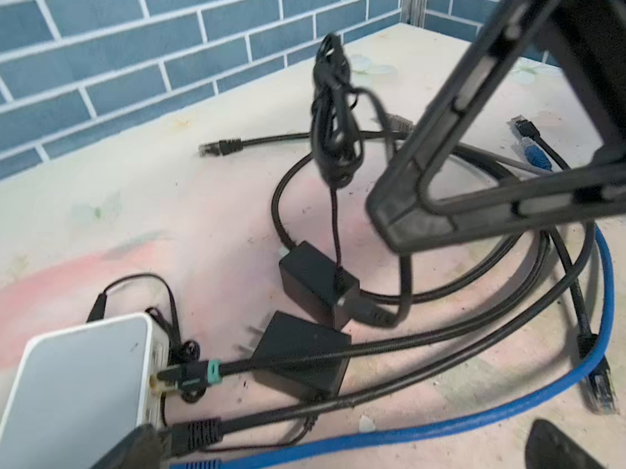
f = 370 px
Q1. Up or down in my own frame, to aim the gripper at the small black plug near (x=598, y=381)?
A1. Down

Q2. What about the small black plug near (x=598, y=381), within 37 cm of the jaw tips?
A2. Yes

